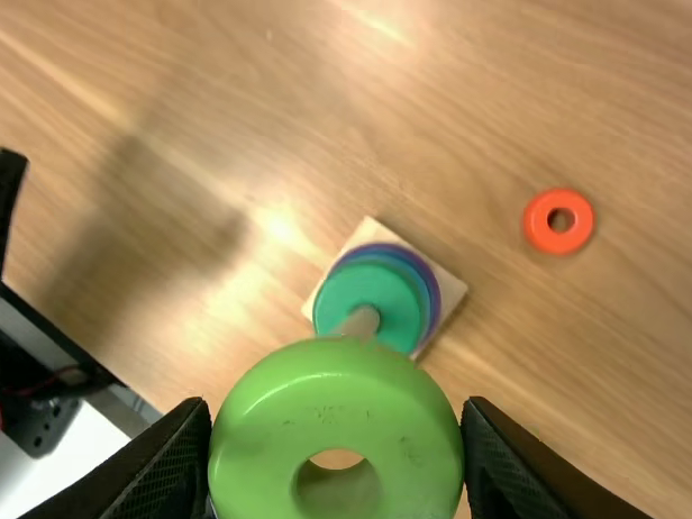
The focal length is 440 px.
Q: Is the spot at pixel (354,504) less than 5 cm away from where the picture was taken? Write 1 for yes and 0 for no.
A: 0
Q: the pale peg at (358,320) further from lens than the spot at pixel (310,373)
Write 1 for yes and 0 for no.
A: 1
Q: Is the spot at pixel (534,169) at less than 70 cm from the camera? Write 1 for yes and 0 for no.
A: 1
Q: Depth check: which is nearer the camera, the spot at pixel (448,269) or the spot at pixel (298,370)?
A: spot at pixel (298,370)
